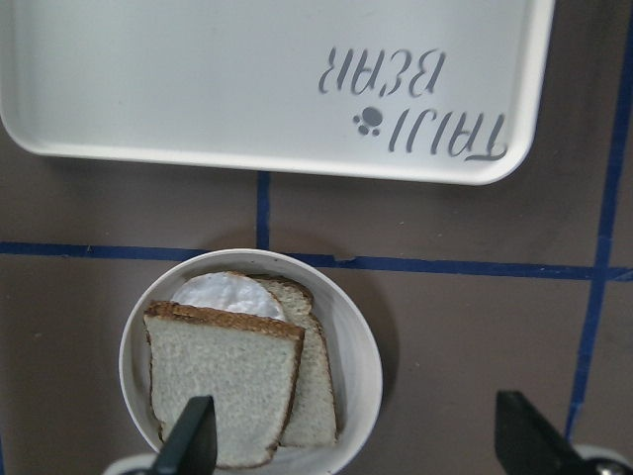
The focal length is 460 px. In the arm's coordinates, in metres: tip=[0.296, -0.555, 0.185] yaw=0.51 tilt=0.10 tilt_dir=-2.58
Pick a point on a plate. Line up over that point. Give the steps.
Plate: pixel (354, 358)
Where the gripper would land: (360, 284)
Gap right in the image ~ -0.005 m
Gap up in the image ~ -0.052 m
Image right, in the arm's axes = (cos(yaw), sin(yaw)) = (cos(0.51), sin(0.51)) = (0.873, 0.488)
Image up, in the arm's axes = (-sin(yaw), cos(yaw)) = (-0.488, 0.873)
Move = gap right * image right + gap up * image up = -0.005 * (0.873, 0.488) + (-0.052) * (-0.488, 0.873) = (0.021, -0.048) m
New position = tip + move = (0.296, -0.555) + (0.021, -0.048) = (0.317, -0.603) m
Distance to move = sqrt(0.021**2 + (-0.048)**2) = 0.052 m
Lined up before the move (within 0.02 m)? 0.052 >= 0.02, so no
